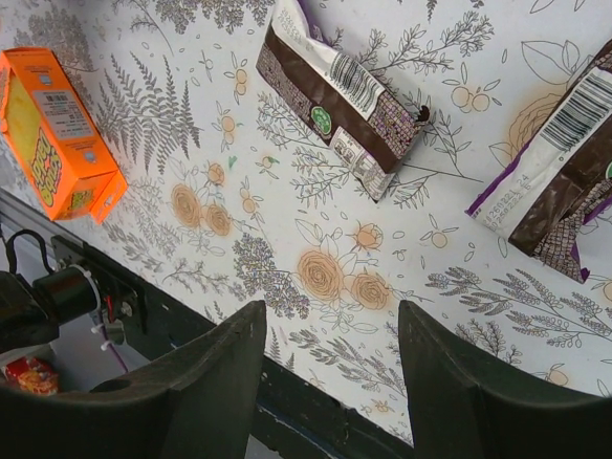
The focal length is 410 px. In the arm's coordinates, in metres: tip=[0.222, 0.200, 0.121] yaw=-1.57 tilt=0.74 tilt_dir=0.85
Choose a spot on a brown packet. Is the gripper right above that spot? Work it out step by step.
Brown packet: pixel (345, 105)
Going straight down, the gripper lands at: (443, 226)
Gap right in the image ≈ -0.053 m
Gap up in the image ≈ 0.064 m
Image right, in the arm's axes = (cos(yaw), sin(yaw)) = (cos(-1.57), sin(-1.57)) = (0.001, -1.000)
Image up, in the arm's axes = (-sin(yaw), cos(yaw)) = (1.000, 0.001)
Move = gap right · image right + gap up · image up = -0.053 · (0.001, -1.000) + 0.064 · (1.000, 0.001) = (0.064, 0.053) m
Goal = tip + move = (0.222, 0.200) + (0.064, 0.053) = (0.286, 0.253) m
Distance to move = √(0.064² + 0.053²) = 0.083 m
Lined up (within 0.02 m)? 0.083 ≥ 0.02, so no
